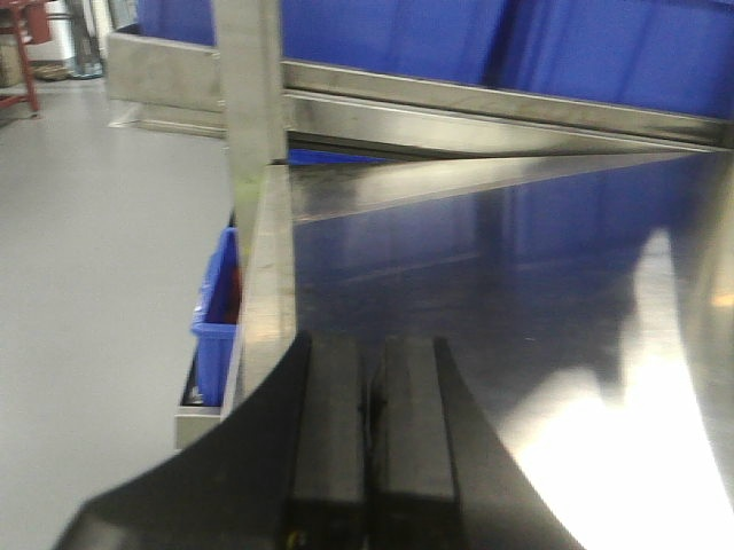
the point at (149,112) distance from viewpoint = 66.3 cm.
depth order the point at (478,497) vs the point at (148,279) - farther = The point at (148,279).
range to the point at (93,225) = 218.4 cm.
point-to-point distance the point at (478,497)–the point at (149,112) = 67.3 cm.
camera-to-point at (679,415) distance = 28.4 cm.
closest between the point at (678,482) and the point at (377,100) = The point at (678,482).
